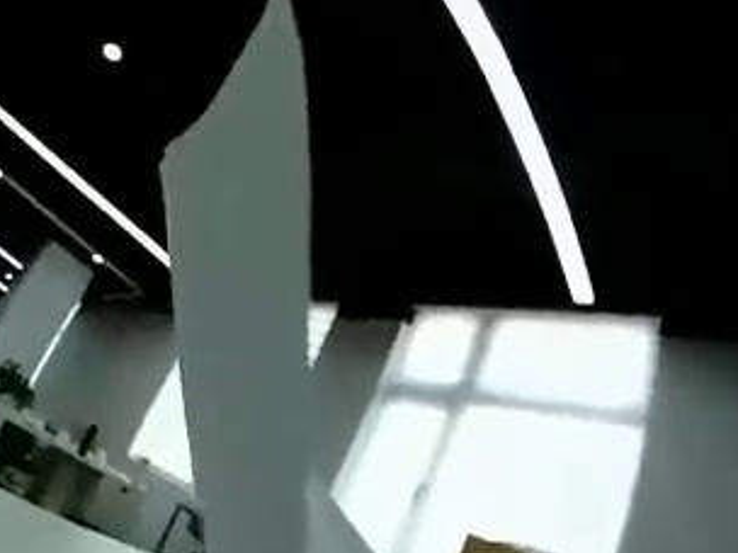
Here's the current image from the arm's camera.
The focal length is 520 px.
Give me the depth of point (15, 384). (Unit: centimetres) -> 285.3 cm.
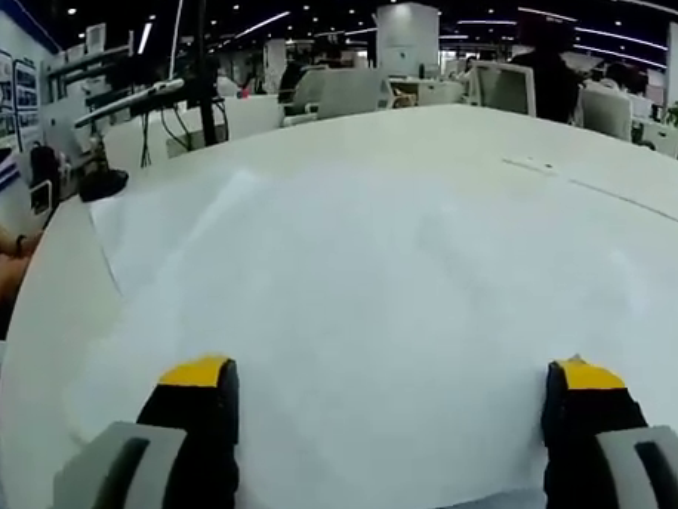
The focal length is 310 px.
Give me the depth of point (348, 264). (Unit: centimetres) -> 18.7 cm.
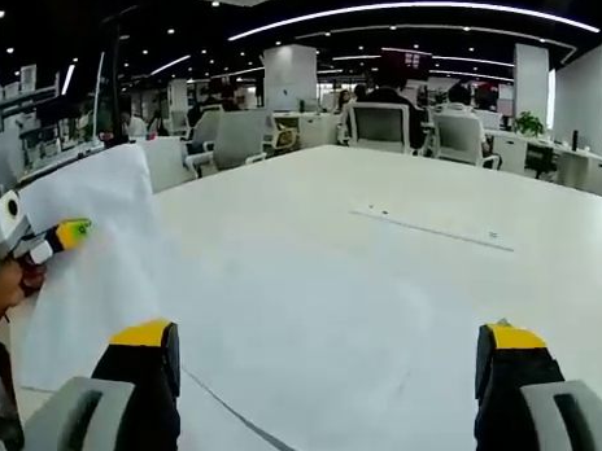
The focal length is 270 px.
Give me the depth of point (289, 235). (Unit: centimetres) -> 40.9 cm.
